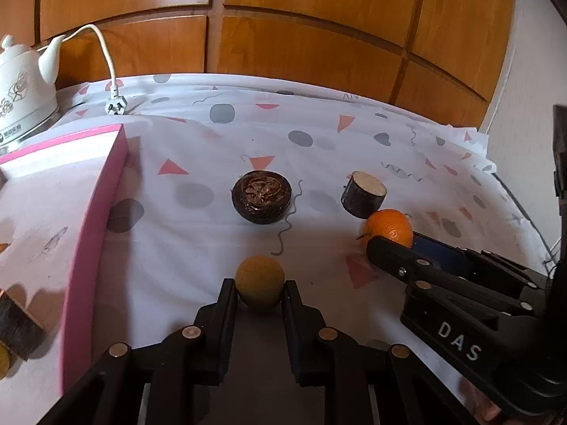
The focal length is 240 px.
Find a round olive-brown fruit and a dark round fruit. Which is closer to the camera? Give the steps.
Round olive-brown fruit: at (259, 279), depth ≈ 10.8 cm
Dark round fruit: at (261, 195), depth ≈ 15.8 cm
Depths: 10.8 < 15.8
Closer to the camera: round olive-brown fruit
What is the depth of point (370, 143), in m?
0.300
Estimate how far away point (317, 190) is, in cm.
20.6
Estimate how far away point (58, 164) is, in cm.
17.9
